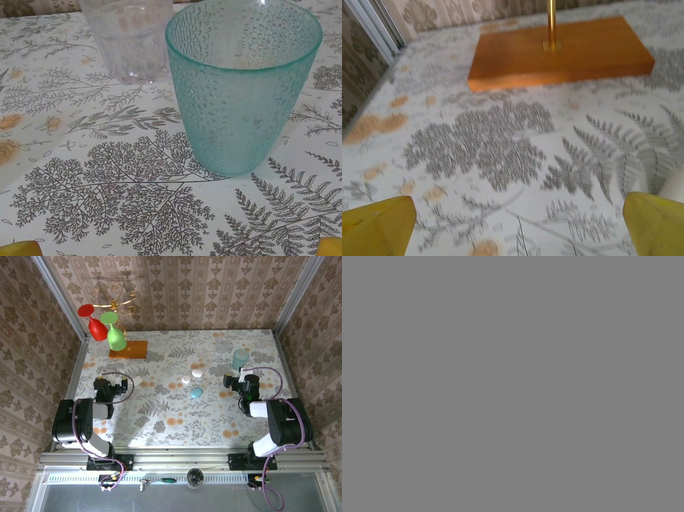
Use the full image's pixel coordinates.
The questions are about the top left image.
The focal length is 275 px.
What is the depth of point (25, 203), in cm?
19.5
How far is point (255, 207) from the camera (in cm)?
18.0
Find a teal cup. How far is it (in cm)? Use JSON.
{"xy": [244, 79], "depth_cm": 11.6}
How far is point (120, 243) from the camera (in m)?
0.17
